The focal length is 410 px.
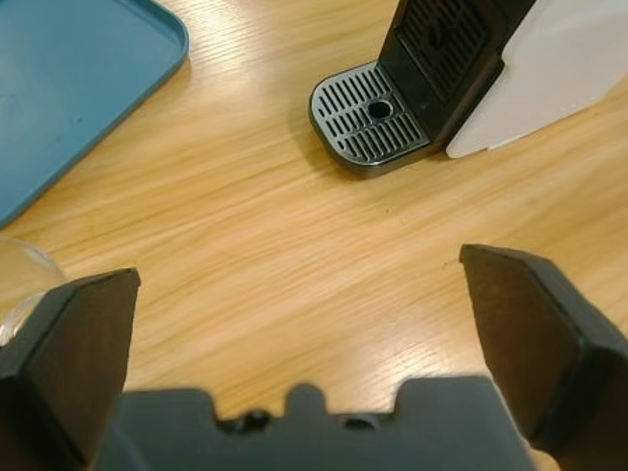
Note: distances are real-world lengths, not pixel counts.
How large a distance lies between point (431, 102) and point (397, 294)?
0.141 metres

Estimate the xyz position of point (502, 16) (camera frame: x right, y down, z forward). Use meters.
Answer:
(0.102, -0.117, 0.249)

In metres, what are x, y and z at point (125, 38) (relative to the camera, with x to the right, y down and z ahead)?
(-0.153, -0.158, 0.356)

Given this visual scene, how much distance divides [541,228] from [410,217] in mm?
112

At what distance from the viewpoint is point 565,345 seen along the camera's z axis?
75 mm

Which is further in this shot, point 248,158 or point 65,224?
point 248,158

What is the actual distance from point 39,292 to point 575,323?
0.954 ft

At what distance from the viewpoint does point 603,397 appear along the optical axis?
0.235ft

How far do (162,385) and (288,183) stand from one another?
0.573 feet

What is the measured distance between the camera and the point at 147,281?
28.1cm

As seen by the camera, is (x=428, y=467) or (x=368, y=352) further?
(x=368, y=352)

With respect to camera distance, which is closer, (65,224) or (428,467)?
(428,467)

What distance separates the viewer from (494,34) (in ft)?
0.849

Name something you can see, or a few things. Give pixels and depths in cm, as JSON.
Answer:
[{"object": "teal tray", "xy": [6, 78], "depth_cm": 32.2}, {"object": "white coffee machine", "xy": [564, 23], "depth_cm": 25.2}]

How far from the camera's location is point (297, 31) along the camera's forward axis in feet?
1.295

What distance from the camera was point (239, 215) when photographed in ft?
1.027

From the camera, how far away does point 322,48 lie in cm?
39.2

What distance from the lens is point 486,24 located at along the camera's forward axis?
261mm
